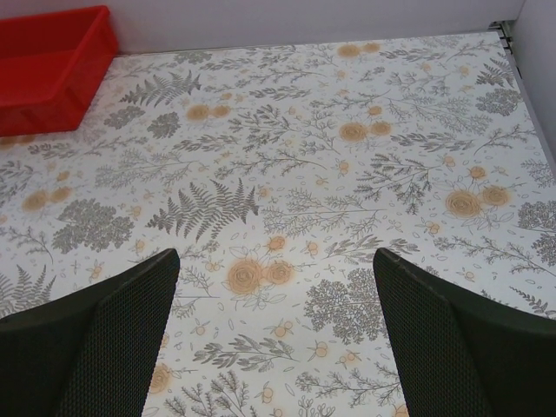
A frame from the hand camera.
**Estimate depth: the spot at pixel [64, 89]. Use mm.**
551 millimetres

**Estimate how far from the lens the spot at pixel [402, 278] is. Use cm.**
11.5 centimetres

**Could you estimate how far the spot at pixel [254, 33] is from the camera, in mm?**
669 millimetres

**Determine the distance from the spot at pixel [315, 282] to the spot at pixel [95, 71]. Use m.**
0.581 metres

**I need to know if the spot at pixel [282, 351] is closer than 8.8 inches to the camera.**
No

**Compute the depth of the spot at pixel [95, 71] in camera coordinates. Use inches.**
25.3 inches

